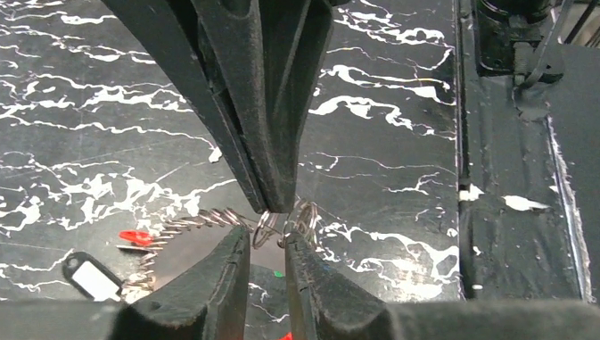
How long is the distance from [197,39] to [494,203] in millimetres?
251

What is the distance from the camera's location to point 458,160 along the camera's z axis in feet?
1.007

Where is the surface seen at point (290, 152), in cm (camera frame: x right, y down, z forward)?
(-0.4, -0.6, 14.4)

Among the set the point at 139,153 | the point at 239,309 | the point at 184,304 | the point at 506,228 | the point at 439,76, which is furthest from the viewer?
the point at 439,76

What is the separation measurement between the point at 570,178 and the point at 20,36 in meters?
0.544

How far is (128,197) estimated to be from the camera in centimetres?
28.9

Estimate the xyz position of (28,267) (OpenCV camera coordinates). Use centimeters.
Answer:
(-19.4, 6.9, 25.7)

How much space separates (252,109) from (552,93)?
0.325 m

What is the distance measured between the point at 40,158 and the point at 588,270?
0.416 metres

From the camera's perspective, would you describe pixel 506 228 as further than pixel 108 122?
No

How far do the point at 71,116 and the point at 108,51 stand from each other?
3.57 inches

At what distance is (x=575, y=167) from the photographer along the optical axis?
29.8 centimetres

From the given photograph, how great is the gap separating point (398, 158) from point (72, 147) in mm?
272

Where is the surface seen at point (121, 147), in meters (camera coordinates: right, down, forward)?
(-0.151, -0.019, 0.317)

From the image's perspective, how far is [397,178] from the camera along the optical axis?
29.7cm

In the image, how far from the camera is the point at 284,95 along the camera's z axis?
142mm

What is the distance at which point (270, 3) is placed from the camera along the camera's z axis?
0.130 metres

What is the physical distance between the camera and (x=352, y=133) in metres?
0.322

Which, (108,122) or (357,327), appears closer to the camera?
(357,327)

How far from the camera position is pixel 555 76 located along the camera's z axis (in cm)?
34.8

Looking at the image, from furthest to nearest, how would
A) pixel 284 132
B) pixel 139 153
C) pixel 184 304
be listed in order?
pixel 139 153
pixel 284 132
pixel 184 304

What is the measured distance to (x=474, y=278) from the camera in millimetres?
255

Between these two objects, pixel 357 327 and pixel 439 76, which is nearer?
pixel 357 327
